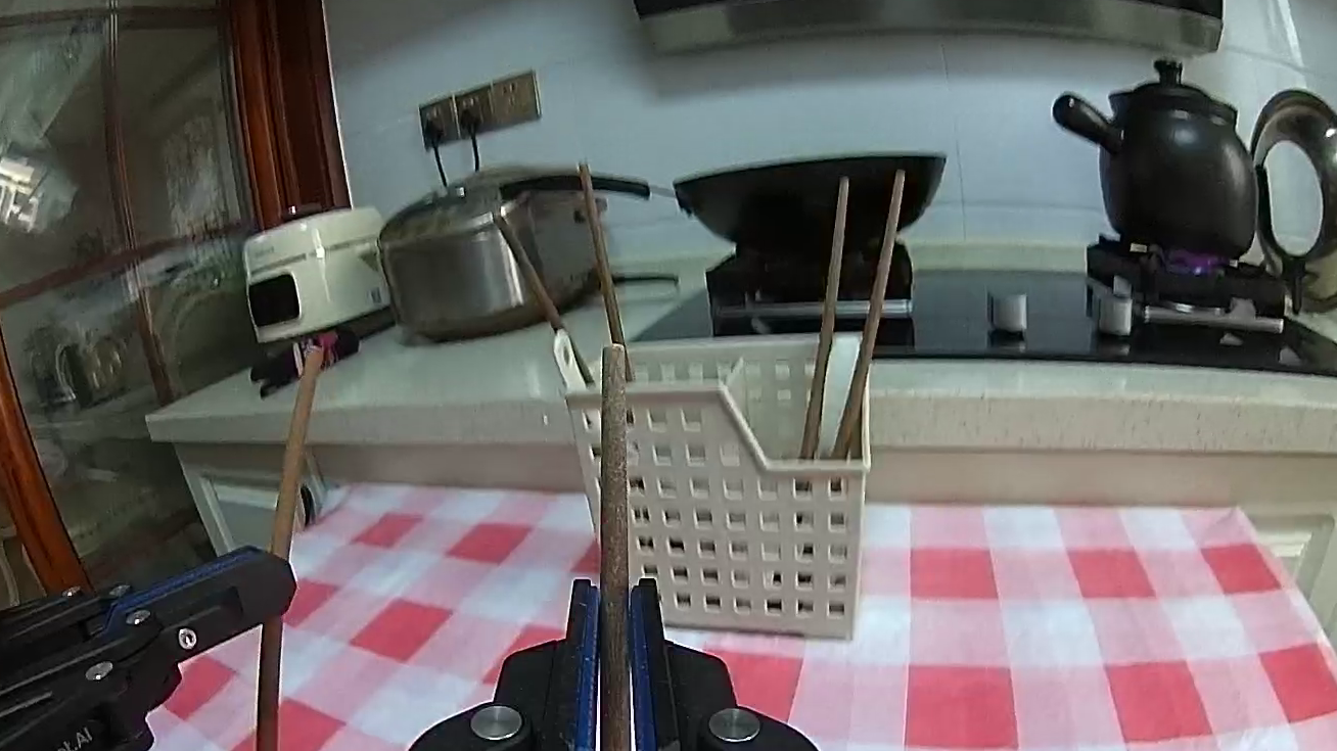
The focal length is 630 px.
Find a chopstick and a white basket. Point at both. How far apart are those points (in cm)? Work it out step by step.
Chopstick: pixel (826, 327), depth ~ 32.2 cm
White basket: pixel (747, 535), depth ~ 30.6 cm
Offset in the image plane ~ 11.8 cm
Depth offset = 32.2 - 30.6 = 1.6 cm
Distance = sqrt(offset in the image plane**2 + depth offset**2) = sqrt(11.8**2 + 1.6**2) = 11.9 cm
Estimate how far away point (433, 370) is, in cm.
66.4
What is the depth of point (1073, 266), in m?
0.723
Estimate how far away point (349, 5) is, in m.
1.005
